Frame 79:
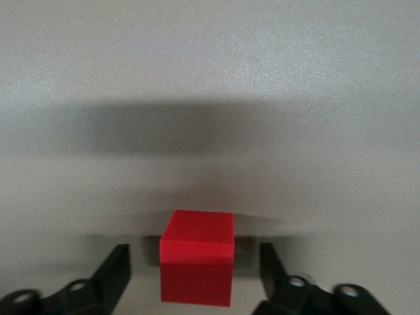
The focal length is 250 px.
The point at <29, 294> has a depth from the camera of 0.102 meters.
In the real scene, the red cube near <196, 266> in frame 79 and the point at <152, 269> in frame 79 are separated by 0.053 meters, point to point.
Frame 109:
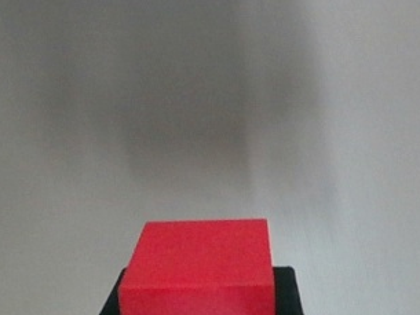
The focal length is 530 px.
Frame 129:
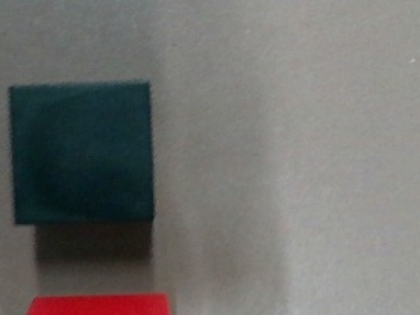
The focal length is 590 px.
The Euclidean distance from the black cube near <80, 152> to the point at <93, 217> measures 0.016 meters.
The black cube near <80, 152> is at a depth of 0.141 meters.
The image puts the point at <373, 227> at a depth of 0.187 meters.
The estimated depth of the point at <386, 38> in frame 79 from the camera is 0.122 meters.
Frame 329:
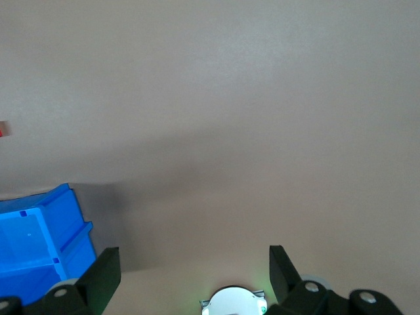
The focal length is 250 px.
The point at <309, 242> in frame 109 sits 0.236 meters from the camera.
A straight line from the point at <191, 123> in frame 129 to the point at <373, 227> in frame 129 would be 0.065 meters long.
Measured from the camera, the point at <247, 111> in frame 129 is 0.183 meters away.
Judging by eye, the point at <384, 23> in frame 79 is 0.121 meters from the camera.
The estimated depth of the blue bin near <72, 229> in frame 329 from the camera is 0.611 meters.
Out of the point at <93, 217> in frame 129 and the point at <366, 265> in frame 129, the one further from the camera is the point at <366, 265> in frame 129.
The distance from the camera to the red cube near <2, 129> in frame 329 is 0.613 meters.
